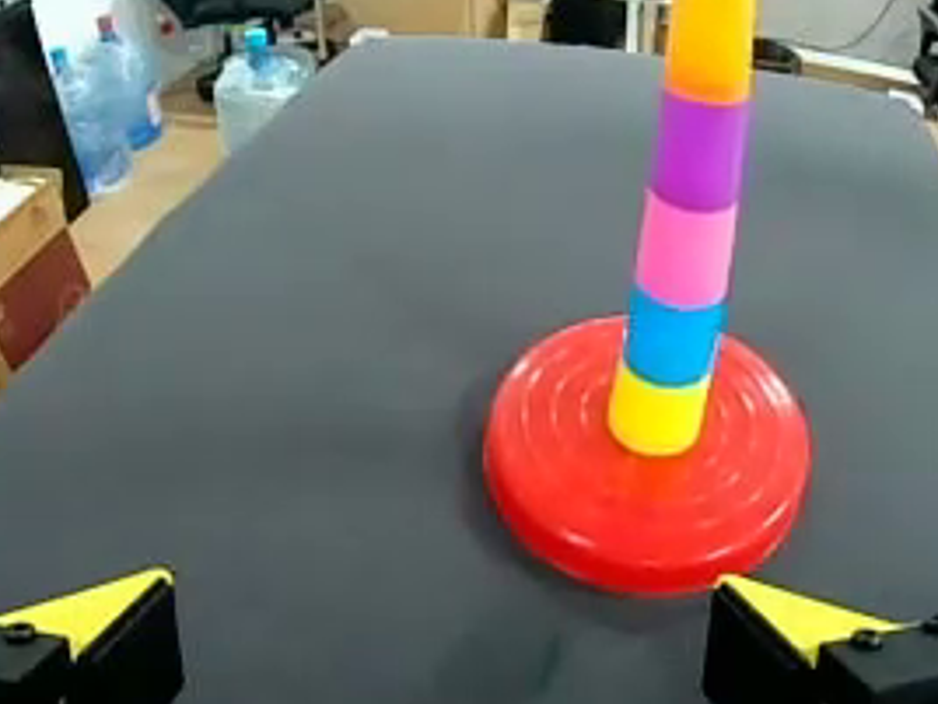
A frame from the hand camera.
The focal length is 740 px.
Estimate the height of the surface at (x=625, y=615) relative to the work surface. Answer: 0.0 cm
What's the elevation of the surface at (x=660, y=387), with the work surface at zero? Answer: 6.8 cm
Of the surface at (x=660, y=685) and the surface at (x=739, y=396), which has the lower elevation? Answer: the surface at (x=660, y=685)
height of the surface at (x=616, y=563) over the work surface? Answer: 2.1 cm
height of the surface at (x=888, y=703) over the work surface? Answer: 22.5 cm
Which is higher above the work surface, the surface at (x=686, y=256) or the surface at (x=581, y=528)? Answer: the surface at (x=686, y=256)
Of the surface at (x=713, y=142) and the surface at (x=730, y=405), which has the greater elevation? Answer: the surface at (x=713, y=142)
